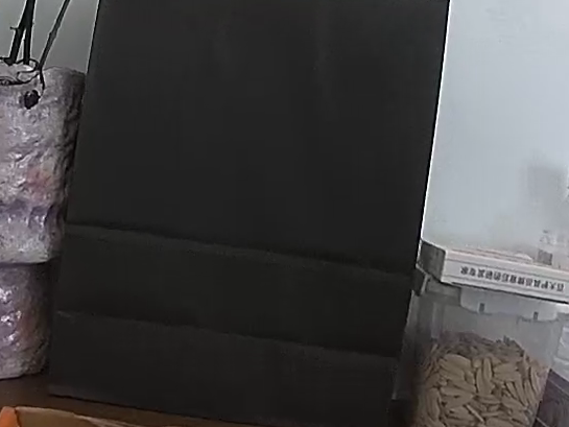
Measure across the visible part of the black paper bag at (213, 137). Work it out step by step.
True span ≈ 24.9 cm
Endpoints: (80, 118), (427, 169)
Apparent span = √((427 − 80)² + (169 − 118)²) = 351 px
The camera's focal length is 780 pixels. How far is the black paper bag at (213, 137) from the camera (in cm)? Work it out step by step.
Depth = focal length × true span / apparent span = 780 × 24.9 / 351 = 55.3 cm
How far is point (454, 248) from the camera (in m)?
0.495
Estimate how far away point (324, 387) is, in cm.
56.4
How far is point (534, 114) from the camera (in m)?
0.618
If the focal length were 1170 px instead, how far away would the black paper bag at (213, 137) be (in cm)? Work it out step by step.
Depth = focal length × true span / apparent span = 1170 × 24.9 / 351 = 83.0 cm
